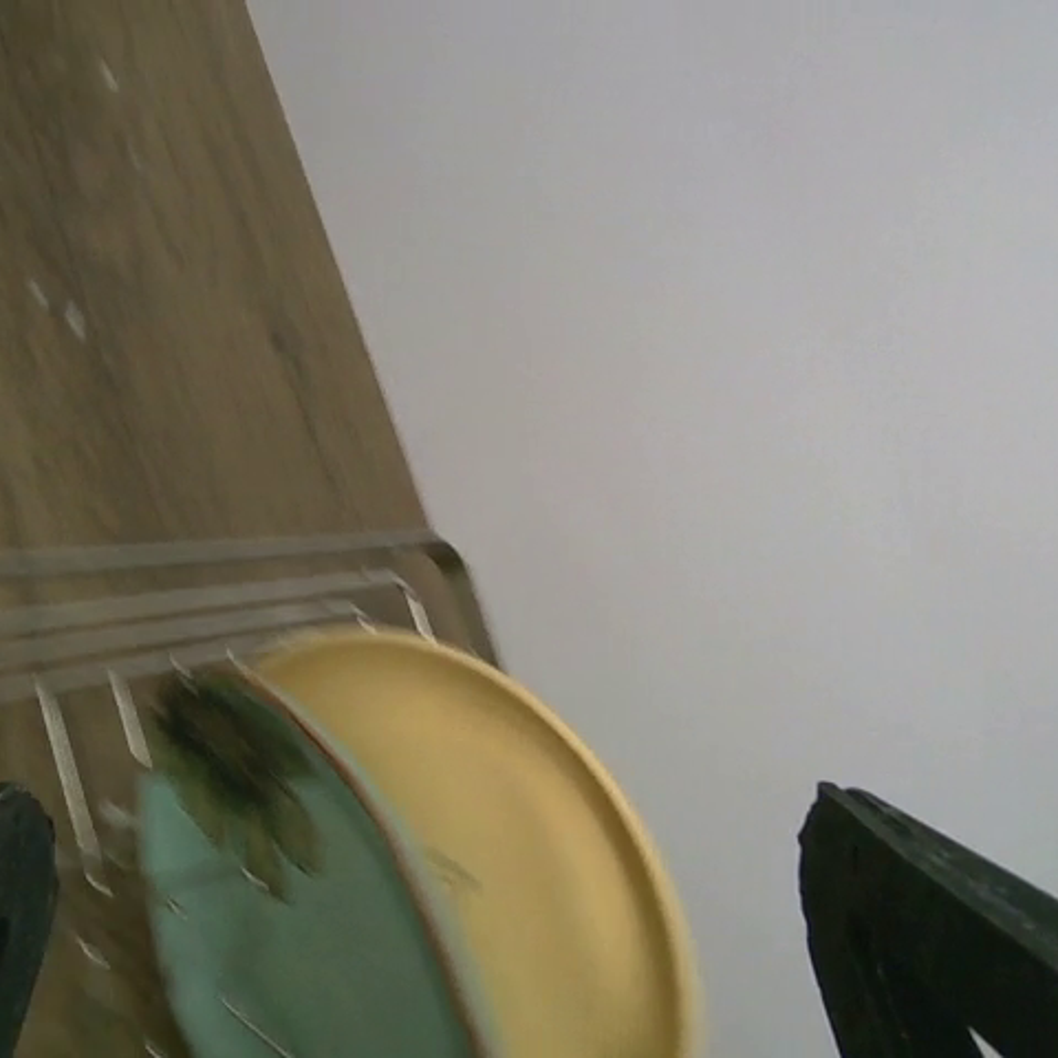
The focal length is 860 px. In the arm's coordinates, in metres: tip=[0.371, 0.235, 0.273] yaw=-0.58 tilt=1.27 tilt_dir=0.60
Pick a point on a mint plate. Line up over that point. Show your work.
Mint plate: pixel (300, 926)
Spot straight below the gripper: left of the image
Offset right in the image ≈ 0.114 m
Offset up in the image ≈ 0.027 m
Image right, in the arm's axes = (cos(yaw), sin(yaw)) = (cos(-0.58), sin(-0.58)) = (0.836, -0.548)
Image up, in the arm's axes = (-sin(yaw), cos(yaw)) = (0.548, 0.836)
Move = offset right * image right + offset up * image up = 0.114 * (0.836, -0.548) + 0.027 * (0.548, 0.836) = (0.110, -0.040) m
New position = tip + move = (0.371, 0.235) + (0.110, -0.040) = (0.481, 0.195) m
Length of the move = sqrt(0.110^2 + (-0.040)^2) = 0.117 m
Already lined up (within 0.02 m)? 0.117 >= 0.02, so no
